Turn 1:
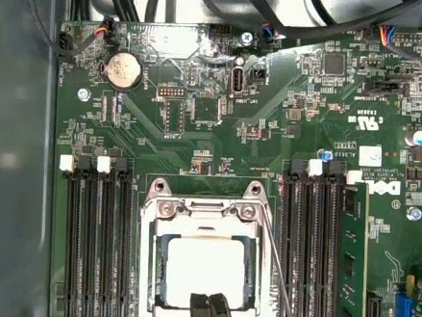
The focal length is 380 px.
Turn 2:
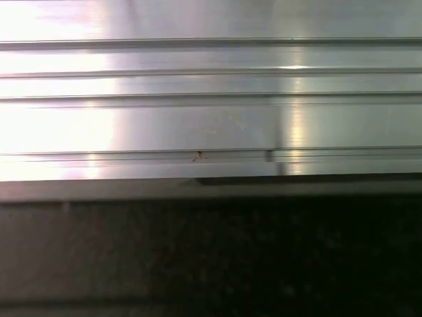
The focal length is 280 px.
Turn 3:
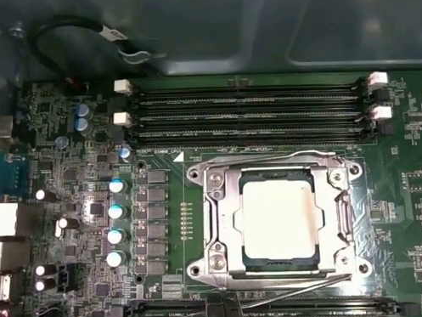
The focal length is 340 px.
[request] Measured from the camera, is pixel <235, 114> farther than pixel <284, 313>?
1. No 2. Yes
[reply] 2.
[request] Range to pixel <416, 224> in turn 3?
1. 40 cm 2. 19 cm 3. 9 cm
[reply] 2.
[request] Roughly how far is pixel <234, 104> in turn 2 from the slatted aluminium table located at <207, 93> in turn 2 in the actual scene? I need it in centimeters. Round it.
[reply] 2 cm
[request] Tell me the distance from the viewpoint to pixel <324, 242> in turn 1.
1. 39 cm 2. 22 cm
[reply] 2.
